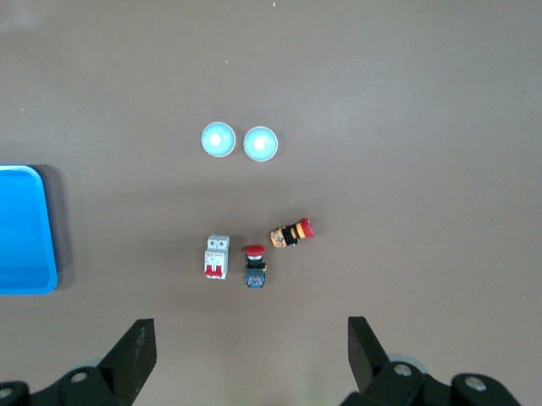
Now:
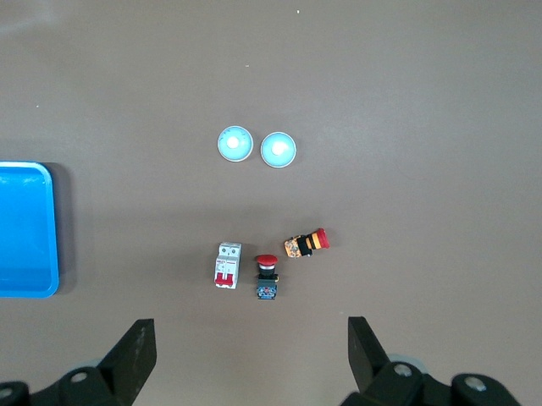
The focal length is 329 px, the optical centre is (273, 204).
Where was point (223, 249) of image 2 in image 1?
[212, 242]
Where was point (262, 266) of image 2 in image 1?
[249, 257]
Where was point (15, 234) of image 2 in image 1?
[11, 235]
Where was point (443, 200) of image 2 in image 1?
[422, 186]
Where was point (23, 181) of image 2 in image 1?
[15, 183]
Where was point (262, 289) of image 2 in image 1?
[251, 278]
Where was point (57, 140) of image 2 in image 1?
[44, 142]
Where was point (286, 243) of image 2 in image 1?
[272, 233]
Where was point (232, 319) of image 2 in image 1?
[224, 307]
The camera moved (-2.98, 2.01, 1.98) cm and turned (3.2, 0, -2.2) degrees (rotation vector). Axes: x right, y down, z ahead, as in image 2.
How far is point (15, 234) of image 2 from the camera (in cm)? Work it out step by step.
Match in image 1: (11, 235)
Lens distortion: small
Without the rotation = (11, 235) rotated by (-3.2, 0, 2.2) degrees = (8, 243)
Shift in y = 243 - 234 = 9 px, too small to triangulate
Depth ≈ 64.4 cm
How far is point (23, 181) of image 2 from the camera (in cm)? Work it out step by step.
Match in image 1: (15, 183)
Lens distortion: small
Without the rotation = (15, 183) rotated by (-3.2, 0, 2.2) degrees = (16, 192)
Shift in y = 192 - 181 = 11 px
Pixels from centre = 192 - 204 = -12 px
Depth = (focal length * move down - pixels from centre * move ahead) / shift = (329 * 2.01 - (-12) * 1.98) / 11 = (661.29 - (-23.76)) / 11 = 685.05 / 11 = 62.3 cm
